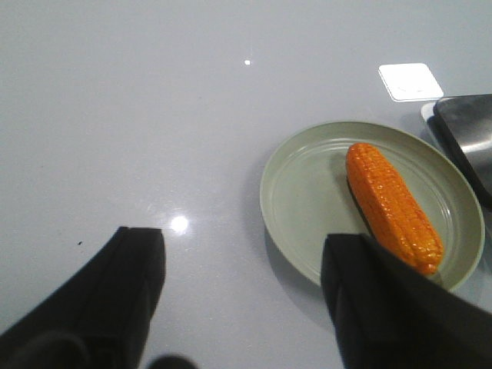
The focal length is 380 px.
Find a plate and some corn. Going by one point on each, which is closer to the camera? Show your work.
Plate: pixel (306, 201), depth: about 36.2 cm
Corn: pixel (400, 226), depth: about 30.7 cm
Depths: 30.7 < 36.2
Closer to the camera: corn
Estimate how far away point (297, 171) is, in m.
0.38
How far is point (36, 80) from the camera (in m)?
0.47
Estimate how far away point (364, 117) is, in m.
0.45
